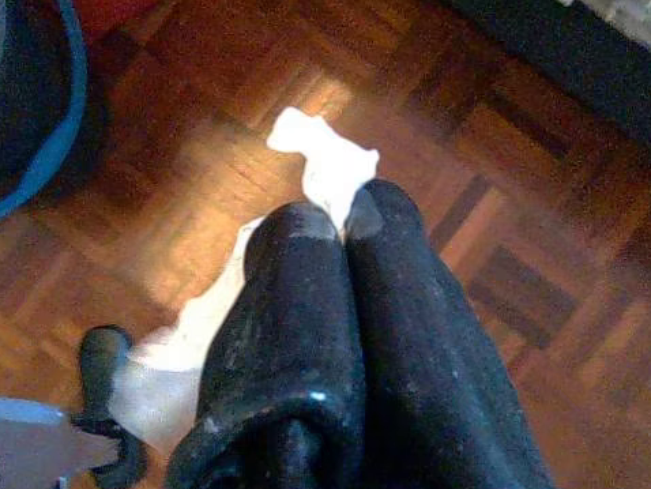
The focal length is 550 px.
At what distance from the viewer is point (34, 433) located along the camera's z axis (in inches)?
16.41

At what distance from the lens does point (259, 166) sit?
2.224 feet

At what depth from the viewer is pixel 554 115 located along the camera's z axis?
0.691 metres

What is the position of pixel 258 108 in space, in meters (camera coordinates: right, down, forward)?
(-0.084, -0.167, 0.679)

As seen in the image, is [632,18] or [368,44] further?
[368,44]

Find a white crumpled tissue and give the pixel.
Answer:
[323,157]

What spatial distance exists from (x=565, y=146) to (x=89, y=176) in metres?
0.593

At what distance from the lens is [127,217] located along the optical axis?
2.213 ft

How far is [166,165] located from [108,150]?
0.242ft

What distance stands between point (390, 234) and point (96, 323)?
67.5cm

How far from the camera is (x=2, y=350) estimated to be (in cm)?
67.3

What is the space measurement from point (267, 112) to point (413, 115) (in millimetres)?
181

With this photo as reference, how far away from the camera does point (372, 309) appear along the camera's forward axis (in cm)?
6.3

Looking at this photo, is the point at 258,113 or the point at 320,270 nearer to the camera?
the point at 320,270

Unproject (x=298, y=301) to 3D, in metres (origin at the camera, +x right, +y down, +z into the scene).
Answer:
(-0.003, 0.006, 0.060)

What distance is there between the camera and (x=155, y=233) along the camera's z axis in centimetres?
67.4

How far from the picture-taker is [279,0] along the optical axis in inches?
26.80

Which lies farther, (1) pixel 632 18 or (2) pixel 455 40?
(2) pixel 455 40
